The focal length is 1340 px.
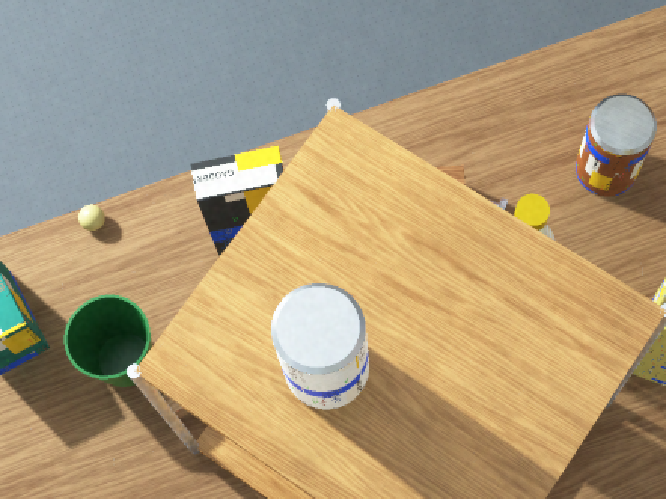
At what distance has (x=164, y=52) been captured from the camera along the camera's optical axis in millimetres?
2389

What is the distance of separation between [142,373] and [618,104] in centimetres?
57.2

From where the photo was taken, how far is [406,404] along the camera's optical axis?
3.393 ft

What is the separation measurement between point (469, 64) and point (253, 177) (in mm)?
1157

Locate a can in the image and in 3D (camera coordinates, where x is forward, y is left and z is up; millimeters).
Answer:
(321, 344), at (927, 8, -66)

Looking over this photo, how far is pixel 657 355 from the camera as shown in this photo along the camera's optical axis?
50.56 inches

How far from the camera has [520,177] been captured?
144.9 cm

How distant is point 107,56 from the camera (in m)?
2.39

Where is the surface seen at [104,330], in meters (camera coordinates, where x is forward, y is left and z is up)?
(1.389, 0.237, -0.084)

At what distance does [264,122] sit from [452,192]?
1.28 meters

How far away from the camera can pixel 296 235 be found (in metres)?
1.08

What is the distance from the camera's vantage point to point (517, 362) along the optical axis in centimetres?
104.1

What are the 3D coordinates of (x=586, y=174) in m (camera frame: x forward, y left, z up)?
(1.406, -0.265, 0.079)

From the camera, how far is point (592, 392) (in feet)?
3.38

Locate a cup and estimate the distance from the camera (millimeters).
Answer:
(107,338), 1404 millimeters
